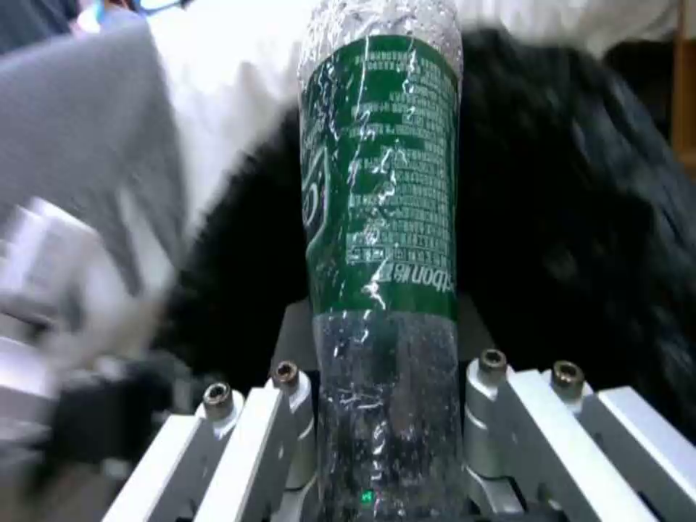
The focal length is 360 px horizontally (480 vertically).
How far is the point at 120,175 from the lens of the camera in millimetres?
393

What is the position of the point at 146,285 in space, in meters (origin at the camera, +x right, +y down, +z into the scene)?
(-0.230, 0.024, 0.408)

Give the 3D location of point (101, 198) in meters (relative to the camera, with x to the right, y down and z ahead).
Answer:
(-0.269, -0.048, 0.387)

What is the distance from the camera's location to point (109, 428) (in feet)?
0.52

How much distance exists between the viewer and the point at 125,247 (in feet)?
1.30

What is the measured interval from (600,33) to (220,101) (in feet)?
2.35

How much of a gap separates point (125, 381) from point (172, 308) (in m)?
0.07

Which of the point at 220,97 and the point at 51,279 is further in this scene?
the point at 220,97

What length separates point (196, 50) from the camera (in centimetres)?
41.8

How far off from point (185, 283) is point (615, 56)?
945 mm

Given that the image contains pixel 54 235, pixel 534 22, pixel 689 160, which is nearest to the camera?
pixel 54 235

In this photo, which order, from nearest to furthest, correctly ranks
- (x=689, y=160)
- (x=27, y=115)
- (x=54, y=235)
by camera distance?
(x=54, y=235), (x=27, y=115), (x=689, y=160)

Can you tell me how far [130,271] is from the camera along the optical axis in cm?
40.0

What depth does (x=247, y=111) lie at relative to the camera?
0.44 meters

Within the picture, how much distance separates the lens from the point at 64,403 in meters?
0.16

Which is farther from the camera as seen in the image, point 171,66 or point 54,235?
point 171,66

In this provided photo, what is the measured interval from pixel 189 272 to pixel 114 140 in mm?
244

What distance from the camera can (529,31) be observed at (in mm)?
612

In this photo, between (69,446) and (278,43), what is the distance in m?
0.40

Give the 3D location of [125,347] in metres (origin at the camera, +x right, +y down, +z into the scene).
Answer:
(-0.269, 0.083, 0.431)

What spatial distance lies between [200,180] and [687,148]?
1.06 meters

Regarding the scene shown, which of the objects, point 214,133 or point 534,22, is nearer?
point 214,133

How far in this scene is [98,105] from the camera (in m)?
0.39
